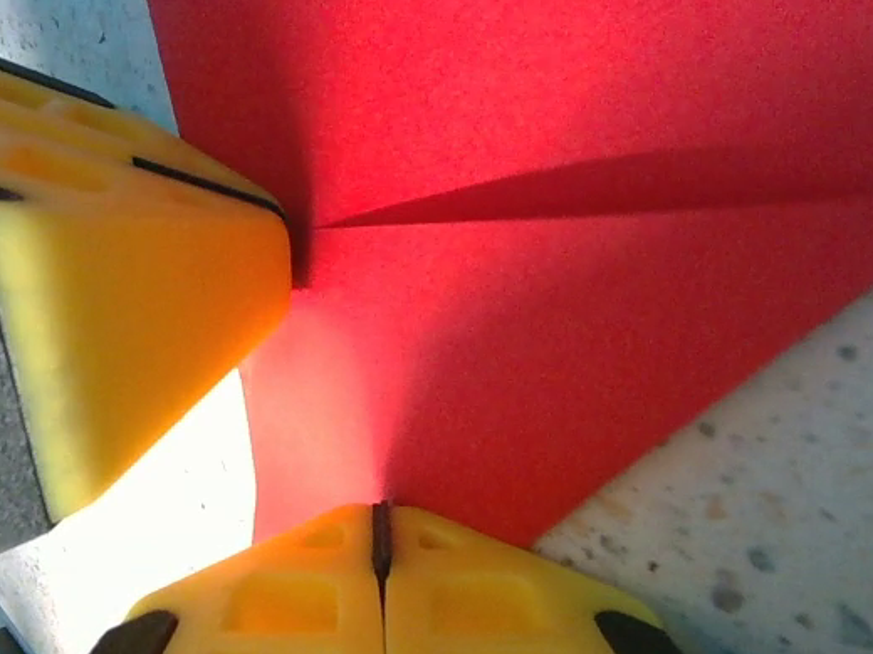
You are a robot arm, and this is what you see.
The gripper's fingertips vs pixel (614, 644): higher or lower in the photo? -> Higher.
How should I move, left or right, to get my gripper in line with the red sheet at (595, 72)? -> Right.
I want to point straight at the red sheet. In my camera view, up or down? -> Up.
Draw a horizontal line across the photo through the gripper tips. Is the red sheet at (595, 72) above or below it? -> Above.
